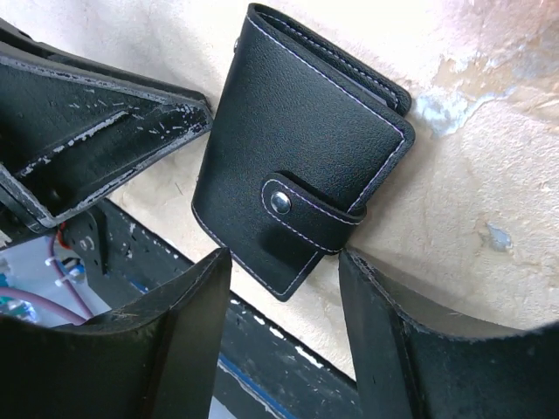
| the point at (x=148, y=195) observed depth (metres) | 0.241 |
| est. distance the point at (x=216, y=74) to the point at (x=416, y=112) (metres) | 0.097 |
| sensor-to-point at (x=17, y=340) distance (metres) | 0.037 |
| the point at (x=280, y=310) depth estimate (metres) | 0.197 |
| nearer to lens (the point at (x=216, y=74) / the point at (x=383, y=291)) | point at (x=383, y=291) |
